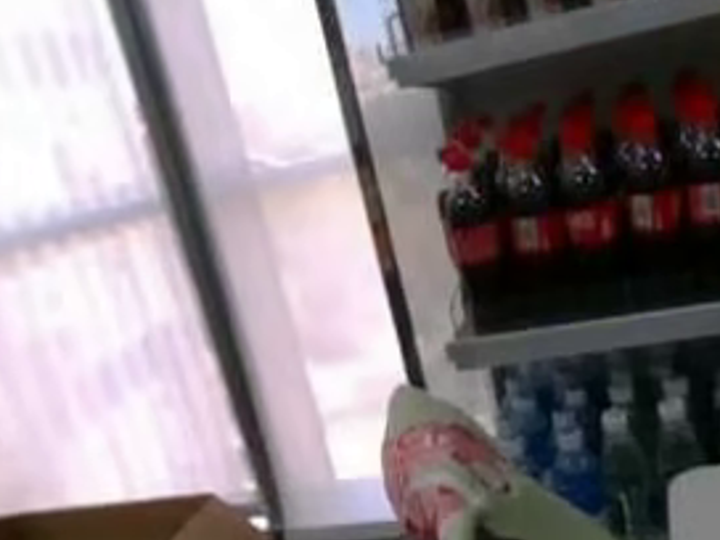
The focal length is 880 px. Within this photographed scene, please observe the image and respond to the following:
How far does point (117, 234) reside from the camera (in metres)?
1.999

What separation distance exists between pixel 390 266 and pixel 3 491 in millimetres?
1694

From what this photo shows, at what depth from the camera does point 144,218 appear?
6.468ft

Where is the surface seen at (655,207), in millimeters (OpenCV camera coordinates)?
(344, -71, 1008)

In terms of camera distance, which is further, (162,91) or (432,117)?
(162,91)

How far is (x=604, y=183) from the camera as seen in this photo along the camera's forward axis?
1.026 metres

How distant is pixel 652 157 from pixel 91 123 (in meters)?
1.325

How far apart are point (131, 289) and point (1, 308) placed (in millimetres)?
357

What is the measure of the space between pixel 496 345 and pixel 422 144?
0.560 m

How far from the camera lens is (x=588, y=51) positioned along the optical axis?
4.233ft

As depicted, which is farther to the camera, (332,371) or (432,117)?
(332,371)

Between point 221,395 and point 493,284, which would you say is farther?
point 221,395

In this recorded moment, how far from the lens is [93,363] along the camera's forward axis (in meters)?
2.108

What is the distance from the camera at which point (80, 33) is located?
1896 mm

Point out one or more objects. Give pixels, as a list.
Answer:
- pinched fabric (467, 504)

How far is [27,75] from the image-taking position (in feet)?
6.410

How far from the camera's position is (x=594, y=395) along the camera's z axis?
122.9 cm

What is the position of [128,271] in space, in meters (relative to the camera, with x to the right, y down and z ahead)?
(-0.523, 0.007, 2.016)
